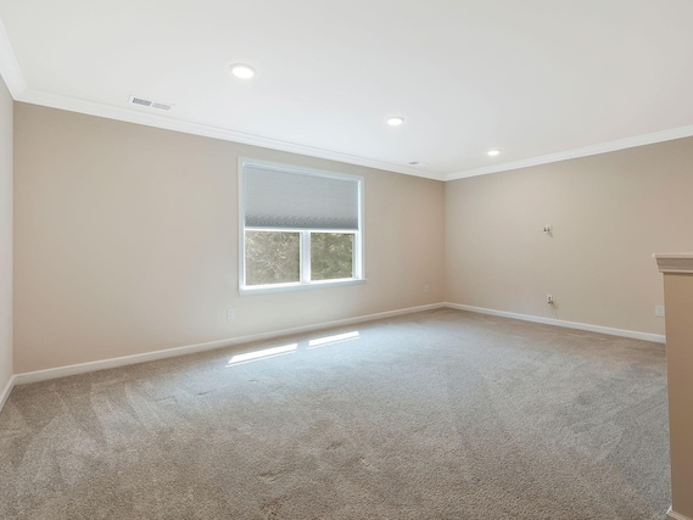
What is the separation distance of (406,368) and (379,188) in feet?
10.2

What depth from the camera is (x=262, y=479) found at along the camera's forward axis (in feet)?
5.89

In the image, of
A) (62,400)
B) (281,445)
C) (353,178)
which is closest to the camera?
(281,445)

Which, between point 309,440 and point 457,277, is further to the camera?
point 457,277

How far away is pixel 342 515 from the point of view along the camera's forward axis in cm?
154

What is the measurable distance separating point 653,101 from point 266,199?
13.2 feet

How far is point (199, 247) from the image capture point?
393 centimetres

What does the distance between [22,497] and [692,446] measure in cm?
290

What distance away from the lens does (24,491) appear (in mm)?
1716

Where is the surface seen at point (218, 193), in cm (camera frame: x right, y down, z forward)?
(-145, -76, 405)

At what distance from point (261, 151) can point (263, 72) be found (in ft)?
5.81

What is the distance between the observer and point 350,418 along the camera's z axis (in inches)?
95.4

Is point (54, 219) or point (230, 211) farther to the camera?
point (230, 211)

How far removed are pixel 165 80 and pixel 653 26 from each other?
3322 mm

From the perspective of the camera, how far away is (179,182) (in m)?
3.80

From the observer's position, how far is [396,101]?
10.5 ft

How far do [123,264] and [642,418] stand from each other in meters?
4.41

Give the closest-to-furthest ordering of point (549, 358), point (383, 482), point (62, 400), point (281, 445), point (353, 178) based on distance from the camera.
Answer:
point (383, 482) < point (281, 445) < point (62, 400) < point (549, 358) < point (353, 178)

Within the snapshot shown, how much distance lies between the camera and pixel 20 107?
301 cm

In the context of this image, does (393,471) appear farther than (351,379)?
No

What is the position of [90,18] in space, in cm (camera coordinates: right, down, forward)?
(-147, -139, 207)

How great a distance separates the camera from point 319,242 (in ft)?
16.6

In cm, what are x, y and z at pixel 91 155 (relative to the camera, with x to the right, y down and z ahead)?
(-235, -97, 331)
